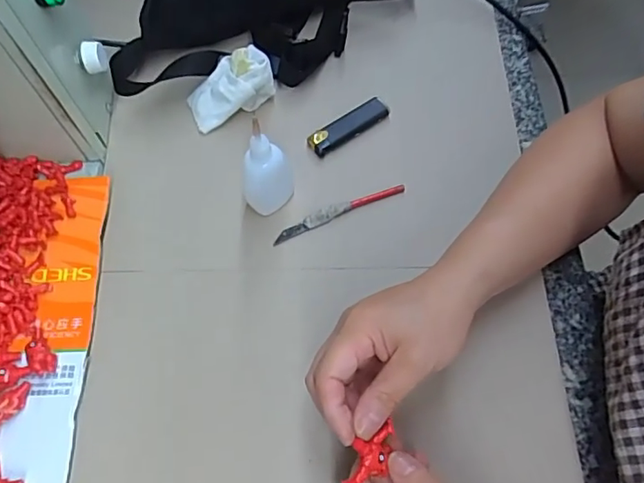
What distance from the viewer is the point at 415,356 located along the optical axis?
30.6cm

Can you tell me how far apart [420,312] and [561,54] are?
5.450 ft

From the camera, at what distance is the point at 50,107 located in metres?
0.415

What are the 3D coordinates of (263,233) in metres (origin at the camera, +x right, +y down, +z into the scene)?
(-0.051, -0.007, 0.463)

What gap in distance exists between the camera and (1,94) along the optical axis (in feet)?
1.322

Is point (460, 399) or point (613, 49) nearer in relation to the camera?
point (460, 399)

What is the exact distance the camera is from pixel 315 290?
438mm

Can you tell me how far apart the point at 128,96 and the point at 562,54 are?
157.1cm

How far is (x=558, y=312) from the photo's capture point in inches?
16.48

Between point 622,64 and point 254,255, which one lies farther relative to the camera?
point 622,64

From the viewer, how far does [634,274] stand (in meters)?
0.321

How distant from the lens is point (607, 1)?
1.605 meters

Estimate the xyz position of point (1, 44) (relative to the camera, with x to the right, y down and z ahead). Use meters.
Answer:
(-0.216, -0.132, 0.358)

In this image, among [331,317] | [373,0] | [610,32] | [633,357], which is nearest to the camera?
[633,357]

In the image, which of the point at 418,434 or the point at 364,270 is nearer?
the point at 418,434

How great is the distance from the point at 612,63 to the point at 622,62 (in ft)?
0.110

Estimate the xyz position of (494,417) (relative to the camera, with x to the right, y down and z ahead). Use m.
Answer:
(0.126, 0.129, 0.386)

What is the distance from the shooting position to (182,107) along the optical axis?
0.528 m

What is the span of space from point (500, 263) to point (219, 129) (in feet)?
0.973

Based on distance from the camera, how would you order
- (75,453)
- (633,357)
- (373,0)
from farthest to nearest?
1. (373,0)
2. (75,453)
3. (633,357)

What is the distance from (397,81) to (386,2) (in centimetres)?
8.0

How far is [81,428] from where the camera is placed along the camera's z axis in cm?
37.6

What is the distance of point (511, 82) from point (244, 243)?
30.8cm
